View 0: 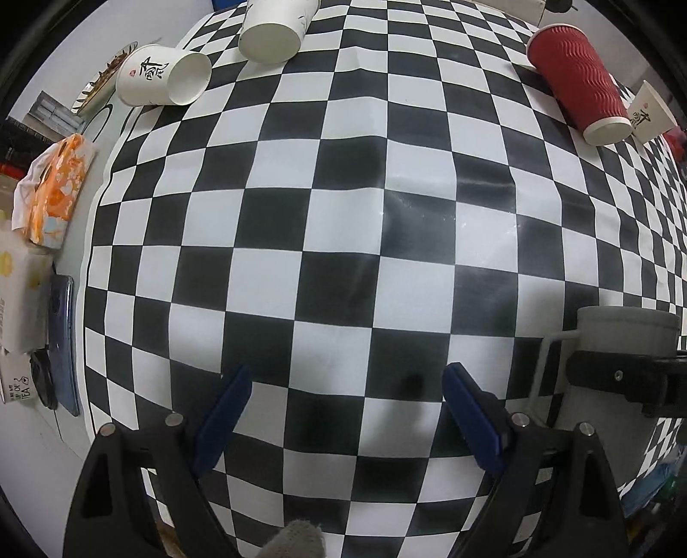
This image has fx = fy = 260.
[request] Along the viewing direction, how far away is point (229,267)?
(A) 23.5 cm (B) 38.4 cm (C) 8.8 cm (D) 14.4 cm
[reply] D
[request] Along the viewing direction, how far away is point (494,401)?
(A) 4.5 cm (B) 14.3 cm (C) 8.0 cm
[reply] C
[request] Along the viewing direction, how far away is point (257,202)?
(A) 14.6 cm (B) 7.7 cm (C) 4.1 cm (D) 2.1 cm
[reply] A
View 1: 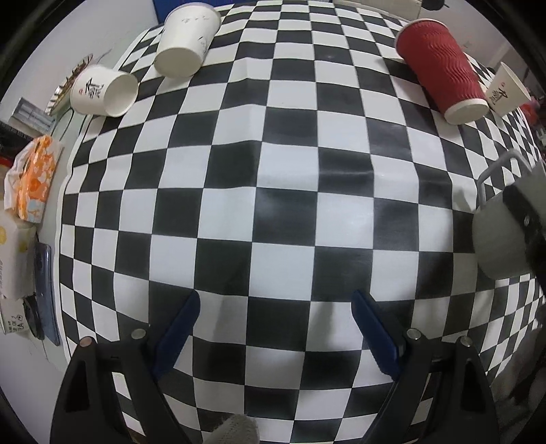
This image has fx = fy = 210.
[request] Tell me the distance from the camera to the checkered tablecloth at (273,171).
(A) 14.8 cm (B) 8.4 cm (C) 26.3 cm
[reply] A
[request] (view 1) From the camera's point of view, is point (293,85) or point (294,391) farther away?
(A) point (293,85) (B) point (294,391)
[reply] A
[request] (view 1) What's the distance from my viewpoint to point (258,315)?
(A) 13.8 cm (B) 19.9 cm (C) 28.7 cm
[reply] A
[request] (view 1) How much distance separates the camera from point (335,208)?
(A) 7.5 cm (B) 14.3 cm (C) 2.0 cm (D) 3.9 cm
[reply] B
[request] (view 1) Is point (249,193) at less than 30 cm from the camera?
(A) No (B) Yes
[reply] B
